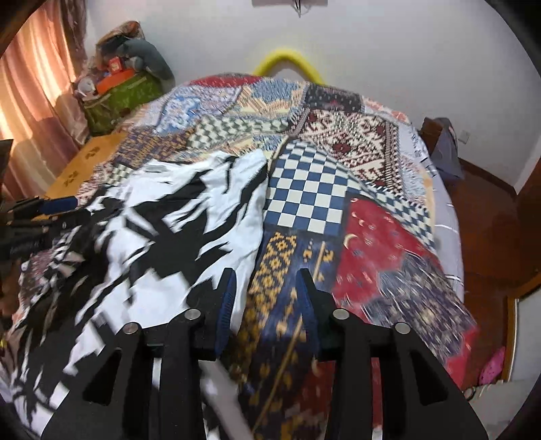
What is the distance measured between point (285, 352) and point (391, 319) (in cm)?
8.7

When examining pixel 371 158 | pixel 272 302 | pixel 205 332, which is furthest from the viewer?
pixel 371 158

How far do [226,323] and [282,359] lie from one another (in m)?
0.080

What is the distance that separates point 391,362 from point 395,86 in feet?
4.531

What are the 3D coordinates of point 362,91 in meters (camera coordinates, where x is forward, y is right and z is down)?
(0.965, 0.592, -0.803)

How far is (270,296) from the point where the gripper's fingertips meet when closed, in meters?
0.041

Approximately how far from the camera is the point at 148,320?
0.504 feet

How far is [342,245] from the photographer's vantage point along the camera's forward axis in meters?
0.178

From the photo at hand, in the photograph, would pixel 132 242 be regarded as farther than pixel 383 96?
No

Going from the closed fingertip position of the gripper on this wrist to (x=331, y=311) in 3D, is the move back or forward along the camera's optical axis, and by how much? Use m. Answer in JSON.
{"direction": "back", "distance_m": 0.052}

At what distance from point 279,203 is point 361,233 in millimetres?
88

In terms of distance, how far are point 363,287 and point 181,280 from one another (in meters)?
0.152

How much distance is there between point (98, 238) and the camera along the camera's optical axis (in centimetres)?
21.5

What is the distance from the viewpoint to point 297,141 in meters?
0.284

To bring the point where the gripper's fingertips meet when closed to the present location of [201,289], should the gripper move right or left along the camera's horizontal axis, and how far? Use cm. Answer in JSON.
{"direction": "left", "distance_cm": 5.1}

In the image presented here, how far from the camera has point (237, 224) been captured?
0.191 m

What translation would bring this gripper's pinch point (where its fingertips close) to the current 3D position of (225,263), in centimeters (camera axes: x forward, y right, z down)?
(3.8, -3.3, -0.5)

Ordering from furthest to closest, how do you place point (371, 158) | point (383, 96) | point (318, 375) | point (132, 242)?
point (383, 96), point (371, 158), point (132, 242), point (318, 375)

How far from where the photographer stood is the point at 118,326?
0.148 m

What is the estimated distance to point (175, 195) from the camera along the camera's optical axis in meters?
0.218

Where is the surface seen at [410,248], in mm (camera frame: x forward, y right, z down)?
(156, 134, 22)

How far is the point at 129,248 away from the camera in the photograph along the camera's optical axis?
19.0cm

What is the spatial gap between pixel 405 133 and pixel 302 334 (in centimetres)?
46.7

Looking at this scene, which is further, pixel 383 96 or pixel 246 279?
pixel 383 96

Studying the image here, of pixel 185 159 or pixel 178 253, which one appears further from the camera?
pixel 185 159

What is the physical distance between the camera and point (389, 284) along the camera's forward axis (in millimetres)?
147

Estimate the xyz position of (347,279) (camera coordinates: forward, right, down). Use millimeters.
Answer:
(161, 70, 45)
